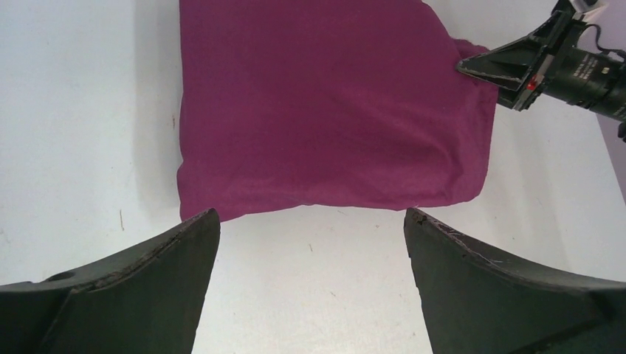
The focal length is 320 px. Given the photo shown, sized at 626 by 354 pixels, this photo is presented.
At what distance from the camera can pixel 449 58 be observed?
449 mm

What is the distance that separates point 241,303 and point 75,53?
0.387m

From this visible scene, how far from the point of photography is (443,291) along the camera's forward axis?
105 millimetres

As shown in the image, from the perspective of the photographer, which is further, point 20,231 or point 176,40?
point 176,40

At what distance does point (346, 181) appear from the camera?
0.386 m

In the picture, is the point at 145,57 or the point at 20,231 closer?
the point at 20,231

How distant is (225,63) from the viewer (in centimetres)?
38.3

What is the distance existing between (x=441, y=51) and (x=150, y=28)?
0.411m

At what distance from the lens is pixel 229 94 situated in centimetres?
37.7

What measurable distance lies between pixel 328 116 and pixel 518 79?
0.756 feet

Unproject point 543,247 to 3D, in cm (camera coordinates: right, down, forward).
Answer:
(39.4, 12.0, 53.9)

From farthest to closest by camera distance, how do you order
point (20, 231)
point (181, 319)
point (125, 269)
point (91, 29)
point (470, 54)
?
point (470, 54), point (91, 29), point (20, 231), point (181, 319), point (125, 269)

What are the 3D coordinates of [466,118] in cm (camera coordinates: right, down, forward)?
(20.4, -8.0, 42.4)

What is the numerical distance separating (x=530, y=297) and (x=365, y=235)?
402mm

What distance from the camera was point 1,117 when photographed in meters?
0.373

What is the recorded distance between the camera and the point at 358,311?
0.438 m

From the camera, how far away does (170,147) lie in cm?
41.4

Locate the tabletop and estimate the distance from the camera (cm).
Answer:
(74, 88), 39.8 cm
